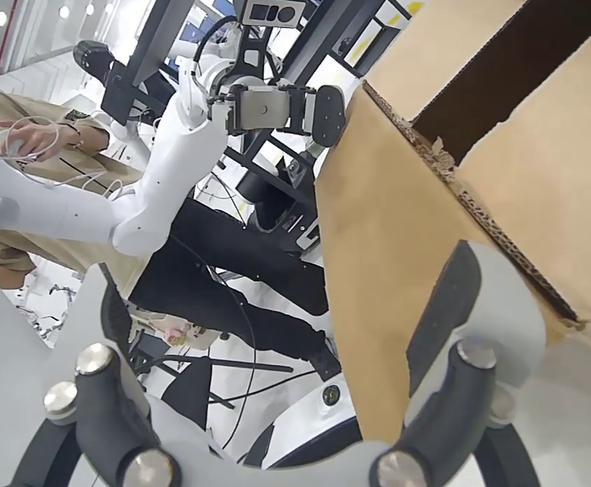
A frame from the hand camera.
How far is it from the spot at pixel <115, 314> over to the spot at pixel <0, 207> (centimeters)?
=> 51.3 centimeters
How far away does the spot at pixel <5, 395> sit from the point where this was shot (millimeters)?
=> 312 millimeters
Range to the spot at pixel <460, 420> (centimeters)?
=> 6.6 centimeters
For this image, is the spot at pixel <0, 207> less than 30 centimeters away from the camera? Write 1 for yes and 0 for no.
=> 0
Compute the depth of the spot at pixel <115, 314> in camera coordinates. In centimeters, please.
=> 9.7 centimeters
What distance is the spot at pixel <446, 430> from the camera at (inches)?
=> 2.6 inches
